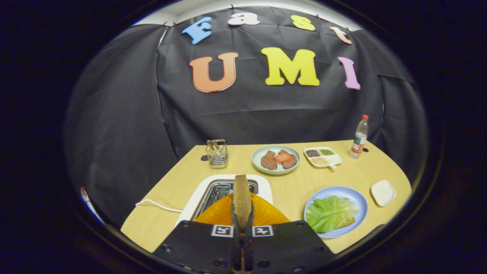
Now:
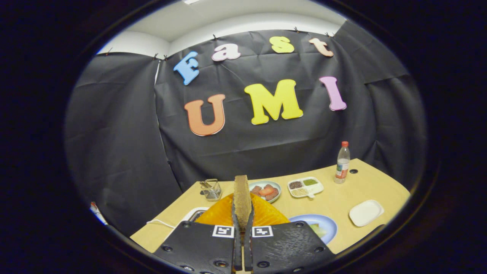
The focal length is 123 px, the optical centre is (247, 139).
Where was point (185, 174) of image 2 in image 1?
[182, 137]
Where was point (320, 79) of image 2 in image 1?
[338, 58]
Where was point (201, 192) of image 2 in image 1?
[202, 158]
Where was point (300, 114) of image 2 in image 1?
[317, 83]
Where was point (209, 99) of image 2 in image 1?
[219, 56]
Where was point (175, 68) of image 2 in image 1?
[185, 31]
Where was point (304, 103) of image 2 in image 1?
[321, 74]
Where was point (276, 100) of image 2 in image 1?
[293, 65]
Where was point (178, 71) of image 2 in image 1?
[187, 33]
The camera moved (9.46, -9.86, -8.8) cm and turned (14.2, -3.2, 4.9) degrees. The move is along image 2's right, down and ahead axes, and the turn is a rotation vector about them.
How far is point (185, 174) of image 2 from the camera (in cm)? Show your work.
Same point in image 1: (182, 137)
Lens distortion: too large to triangulate
Depth ≈ 90.8 cm
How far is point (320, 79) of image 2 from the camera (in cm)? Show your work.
Same point in image 1: (338, 58)
Lens distortion: too large to triangulate
Depth ≈ 67.5 cm
